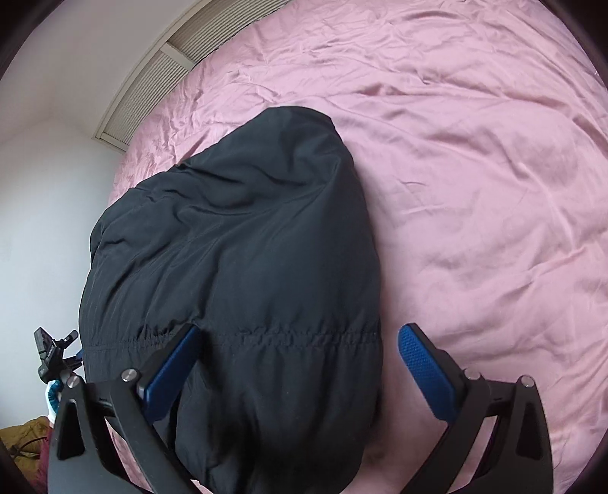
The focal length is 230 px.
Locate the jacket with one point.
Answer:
[243,243]

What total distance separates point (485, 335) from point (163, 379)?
0.186 meters

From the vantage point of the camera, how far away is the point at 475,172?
13.7 centimetres

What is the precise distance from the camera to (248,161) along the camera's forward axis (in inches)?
7.03

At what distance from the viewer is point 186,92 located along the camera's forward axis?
63.8 cm

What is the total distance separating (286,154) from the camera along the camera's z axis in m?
0.172

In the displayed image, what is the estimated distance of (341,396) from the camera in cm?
10.7

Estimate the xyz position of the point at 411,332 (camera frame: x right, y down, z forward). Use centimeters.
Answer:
(5.4, 3.7, 10.0)

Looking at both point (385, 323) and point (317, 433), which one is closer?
point (317, 433)

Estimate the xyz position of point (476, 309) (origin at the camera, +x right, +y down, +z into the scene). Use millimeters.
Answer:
(122, 37, 124)

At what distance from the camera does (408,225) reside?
0.545 feet

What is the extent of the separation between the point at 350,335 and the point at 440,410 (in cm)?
6.7

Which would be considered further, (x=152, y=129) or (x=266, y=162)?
(x=152, y=129)

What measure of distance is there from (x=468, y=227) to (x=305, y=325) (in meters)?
0.136

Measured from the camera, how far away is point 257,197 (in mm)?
174

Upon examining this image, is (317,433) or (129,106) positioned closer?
(317,433)

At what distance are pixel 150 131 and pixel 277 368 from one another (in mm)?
1098

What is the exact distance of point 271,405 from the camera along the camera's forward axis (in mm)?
100

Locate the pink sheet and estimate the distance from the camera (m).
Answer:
(475, 171), 0.137 m
